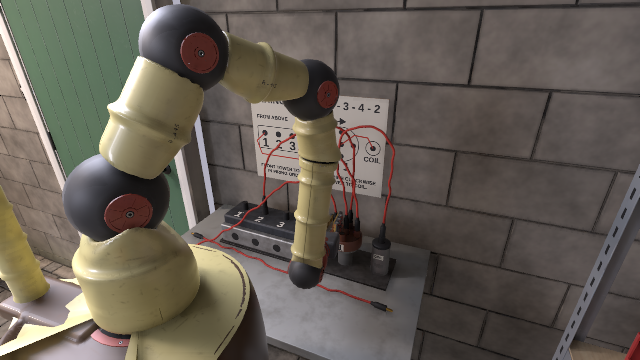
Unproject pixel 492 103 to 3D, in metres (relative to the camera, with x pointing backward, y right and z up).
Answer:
(-0.900, 0.471, 0.209)

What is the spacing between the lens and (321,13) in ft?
3.211

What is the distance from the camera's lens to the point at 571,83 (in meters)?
0.815

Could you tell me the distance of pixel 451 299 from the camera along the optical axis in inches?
47.59

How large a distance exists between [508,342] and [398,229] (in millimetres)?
572

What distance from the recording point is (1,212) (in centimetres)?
47.3

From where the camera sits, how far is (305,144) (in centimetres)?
63.0

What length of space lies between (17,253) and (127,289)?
217mm

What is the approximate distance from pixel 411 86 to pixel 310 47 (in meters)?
0.337

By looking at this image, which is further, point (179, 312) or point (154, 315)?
point (179, 312)

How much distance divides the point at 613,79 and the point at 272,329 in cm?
103.7

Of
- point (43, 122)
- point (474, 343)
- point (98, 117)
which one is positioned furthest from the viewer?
point (43, 122)

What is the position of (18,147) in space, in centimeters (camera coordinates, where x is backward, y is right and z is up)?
(-196.2, -179.6, 19.4)

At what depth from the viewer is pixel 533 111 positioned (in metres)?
0.870

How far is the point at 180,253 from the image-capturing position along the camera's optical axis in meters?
0.484

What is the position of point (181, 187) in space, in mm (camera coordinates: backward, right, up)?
(-1360, -572, -31)

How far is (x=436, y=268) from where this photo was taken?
3.880 ft

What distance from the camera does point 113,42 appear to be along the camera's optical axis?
1.202m

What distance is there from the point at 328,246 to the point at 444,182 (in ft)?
1.470

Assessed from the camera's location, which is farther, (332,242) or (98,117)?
(98,117)

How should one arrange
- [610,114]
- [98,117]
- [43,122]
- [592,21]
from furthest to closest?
[43,122] > [98,117] > [610,114] > [592,21]

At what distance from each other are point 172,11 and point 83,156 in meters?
1.496

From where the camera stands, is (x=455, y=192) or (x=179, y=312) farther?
(x=455, y=192)
